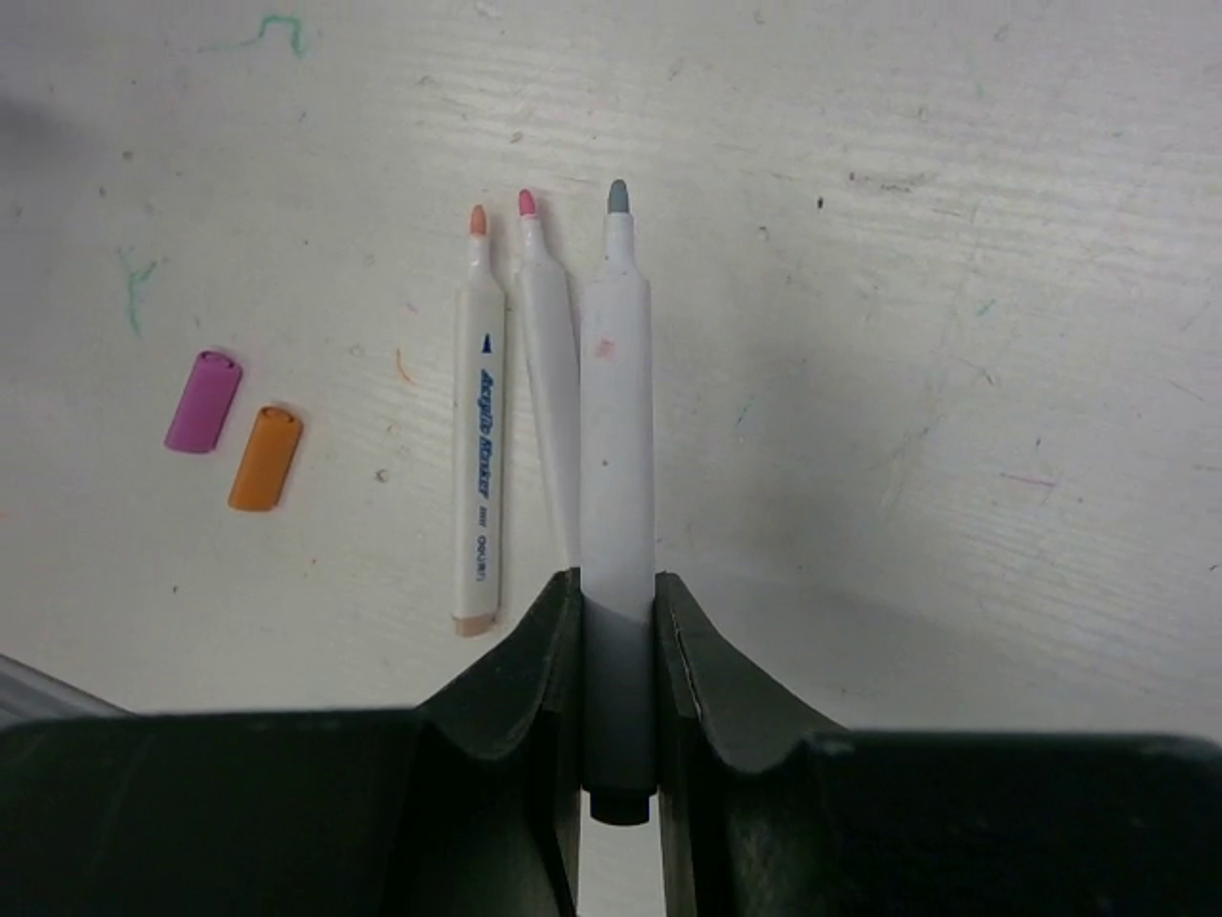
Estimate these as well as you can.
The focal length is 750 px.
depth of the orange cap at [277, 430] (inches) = 8.4
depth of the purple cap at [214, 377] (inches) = 8.6
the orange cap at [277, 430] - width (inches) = 0.5
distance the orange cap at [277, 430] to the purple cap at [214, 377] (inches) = 1.0
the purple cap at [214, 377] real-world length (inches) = 1.2
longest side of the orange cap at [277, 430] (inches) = 1.3
